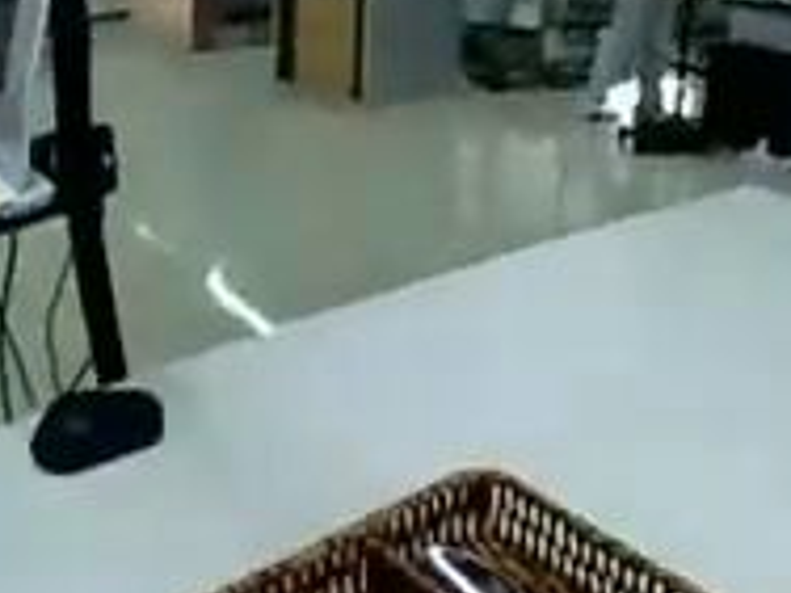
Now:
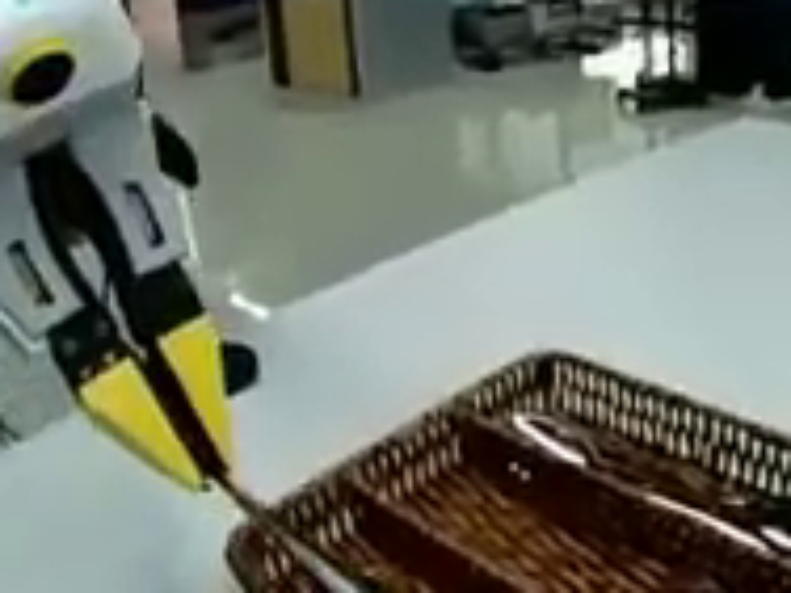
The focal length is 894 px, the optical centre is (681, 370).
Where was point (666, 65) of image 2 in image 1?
[673, 107]
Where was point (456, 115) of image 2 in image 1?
[456, 131]
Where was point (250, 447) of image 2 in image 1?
[136, 531]
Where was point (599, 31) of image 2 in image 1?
[610, 65]
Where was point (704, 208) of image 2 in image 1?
[695, 288]
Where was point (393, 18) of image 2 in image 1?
[404, 26]
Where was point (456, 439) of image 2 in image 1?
[363, 568]
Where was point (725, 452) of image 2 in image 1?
out of view
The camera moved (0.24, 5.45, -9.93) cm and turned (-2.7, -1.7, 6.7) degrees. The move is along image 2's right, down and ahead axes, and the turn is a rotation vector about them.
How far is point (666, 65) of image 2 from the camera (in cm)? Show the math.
In image 1: (673, 107)
Lens distortion: too large to triangulate
Estimated depth ≈ 498.5 cm
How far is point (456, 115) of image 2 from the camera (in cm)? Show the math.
In image 1: (456, 131)
Lens distortion: too large to triangulate
Estimated depth ≈ 457.7 cm
